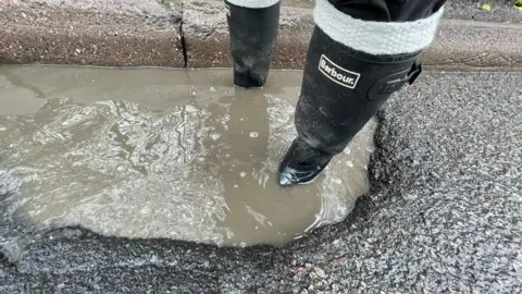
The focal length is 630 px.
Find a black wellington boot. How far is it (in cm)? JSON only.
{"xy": [338, 101], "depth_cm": 94.4}
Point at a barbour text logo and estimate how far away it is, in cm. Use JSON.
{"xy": [338, 73], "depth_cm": 90.8}
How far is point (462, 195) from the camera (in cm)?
114.2
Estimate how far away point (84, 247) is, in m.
1.003
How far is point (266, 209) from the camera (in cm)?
112.1
